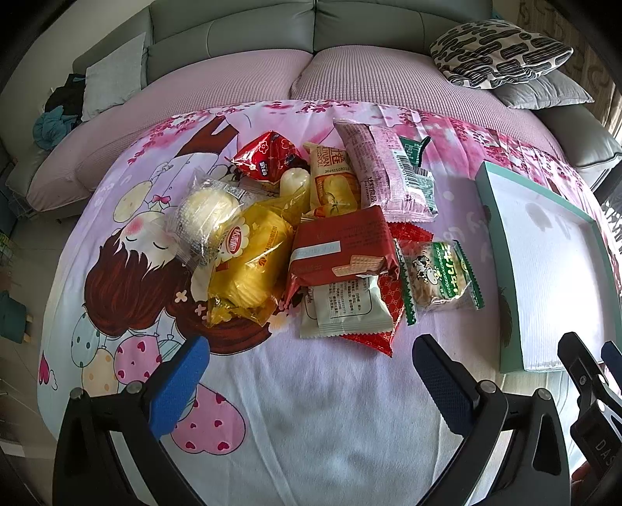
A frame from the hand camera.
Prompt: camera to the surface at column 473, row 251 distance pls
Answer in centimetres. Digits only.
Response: 19.1

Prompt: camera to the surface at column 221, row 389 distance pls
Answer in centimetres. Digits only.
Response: 15.4

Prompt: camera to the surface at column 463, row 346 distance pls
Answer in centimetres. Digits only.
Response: 15.6

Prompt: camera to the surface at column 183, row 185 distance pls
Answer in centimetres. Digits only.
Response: 23.8

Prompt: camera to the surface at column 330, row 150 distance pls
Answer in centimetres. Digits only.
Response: 20.0

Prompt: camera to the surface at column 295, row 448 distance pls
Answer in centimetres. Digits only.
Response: 13.3

